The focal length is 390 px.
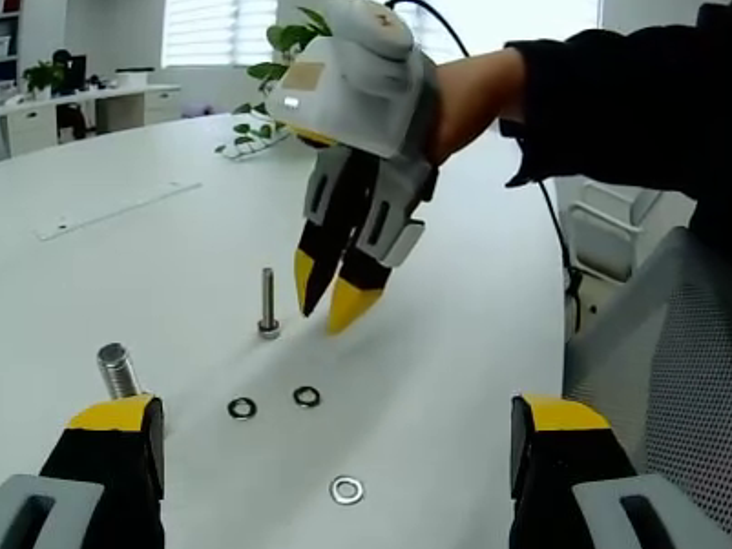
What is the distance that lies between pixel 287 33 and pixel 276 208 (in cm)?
58.4

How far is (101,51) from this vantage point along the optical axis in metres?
3.94

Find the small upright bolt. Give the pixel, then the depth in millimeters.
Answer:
[265,301], 290 millimeters

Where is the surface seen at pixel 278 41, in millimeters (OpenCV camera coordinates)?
(-214, -593, 838)

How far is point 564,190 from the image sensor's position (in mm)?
2125

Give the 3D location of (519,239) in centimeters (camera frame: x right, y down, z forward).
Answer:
(23.5, -4.8, 55.7)

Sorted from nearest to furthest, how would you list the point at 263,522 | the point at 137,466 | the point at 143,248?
the point at 137,466 → the point at 263,522 → the point at 143,248

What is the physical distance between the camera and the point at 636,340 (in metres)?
0.27

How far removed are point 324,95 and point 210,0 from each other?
4.25 meters

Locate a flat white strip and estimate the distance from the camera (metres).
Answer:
(114, 208), 0.467 metres

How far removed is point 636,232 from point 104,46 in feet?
20.59

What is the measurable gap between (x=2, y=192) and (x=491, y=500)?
2.756 ft

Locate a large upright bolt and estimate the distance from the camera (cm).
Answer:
(117, 372), 16.6 cm

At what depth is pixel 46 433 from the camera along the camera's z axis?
0.554ft

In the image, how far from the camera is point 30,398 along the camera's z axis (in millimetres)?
185

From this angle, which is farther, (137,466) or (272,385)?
(272,385)

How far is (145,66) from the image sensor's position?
3677 mm

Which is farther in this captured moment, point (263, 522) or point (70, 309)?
point (70, 309)

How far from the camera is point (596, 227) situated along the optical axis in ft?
4.16

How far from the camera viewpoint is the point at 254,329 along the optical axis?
1.008ft
